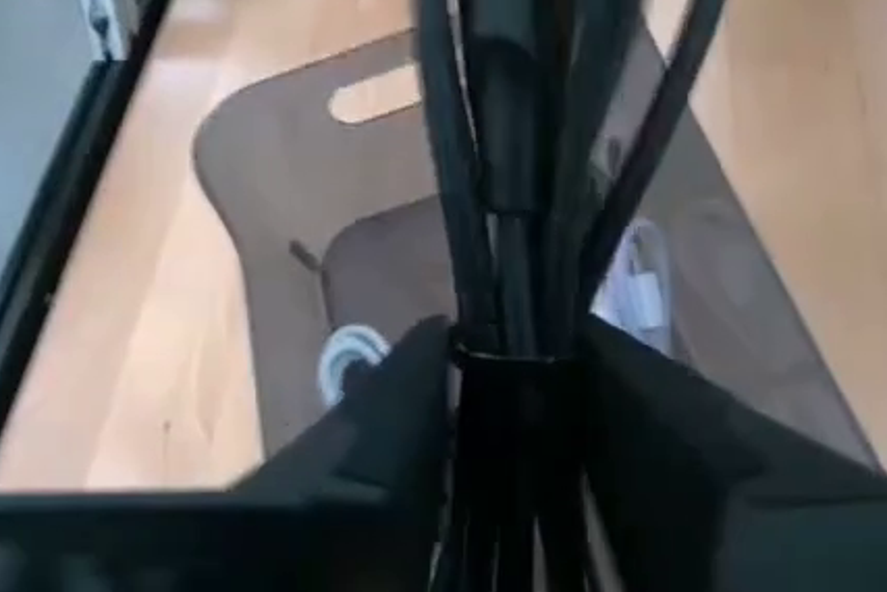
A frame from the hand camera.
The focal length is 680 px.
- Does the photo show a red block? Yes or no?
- no
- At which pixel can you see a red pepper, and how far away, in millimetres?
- There isn't a red pepper in this view.
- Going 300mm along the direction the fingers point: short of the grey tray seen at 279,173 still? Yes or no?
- no
